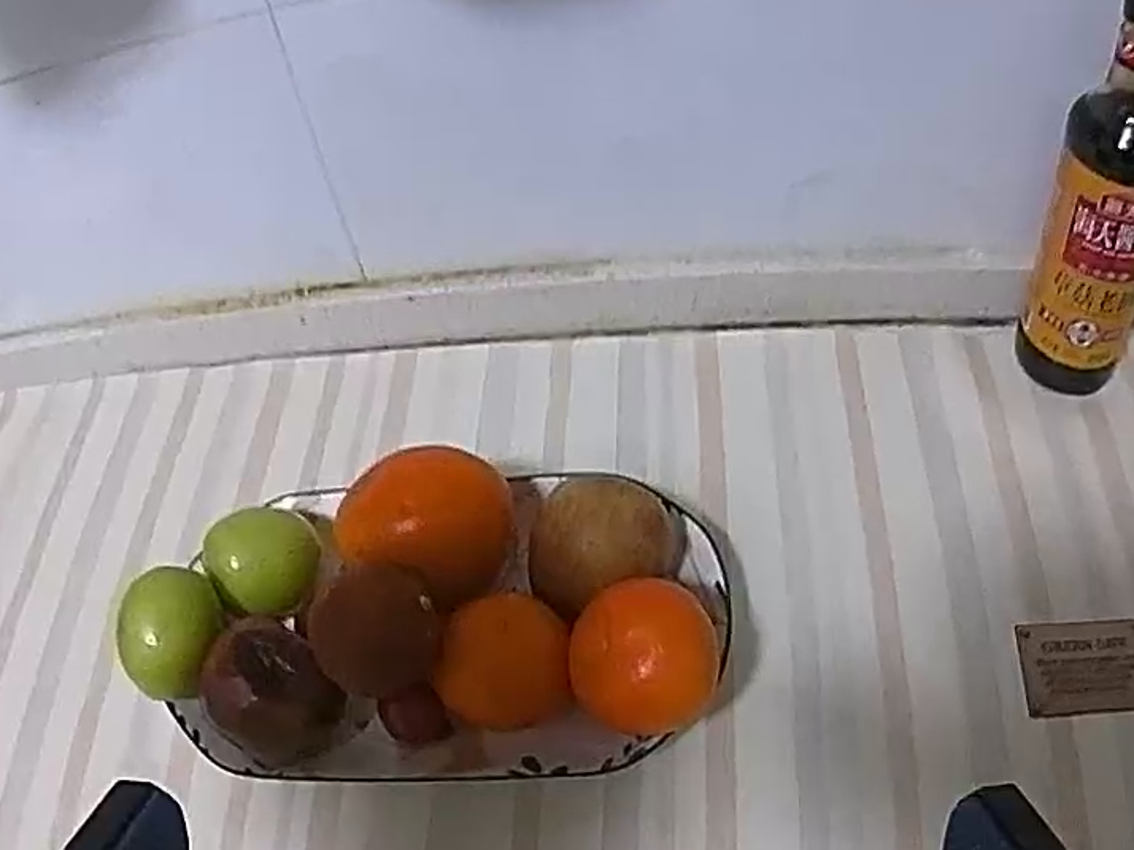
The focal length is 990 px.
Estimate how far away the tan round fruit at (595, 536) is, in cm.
43.9
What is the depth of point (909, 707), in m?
0.429
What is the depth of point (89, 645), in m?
0.503
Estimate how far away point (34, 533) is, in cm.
55.7
